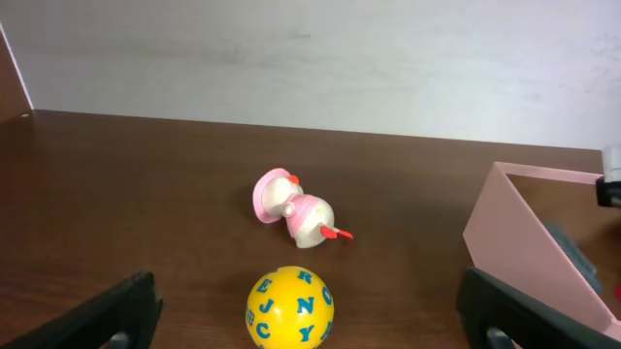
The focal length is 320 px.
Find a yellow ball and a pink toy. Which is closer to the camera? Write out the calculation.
Yellow ball: pixel (289, 306), depth ≈ 22.3 cm
Pink toy: pixel (281, 200), depth ≈ 35.0 cm
Depths: 22.3 < 35.0
Closer: yellow ball
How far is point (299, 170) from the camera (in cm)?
48.3
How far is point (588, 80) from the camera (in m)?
0.571
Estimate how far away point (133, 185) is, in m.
0.418
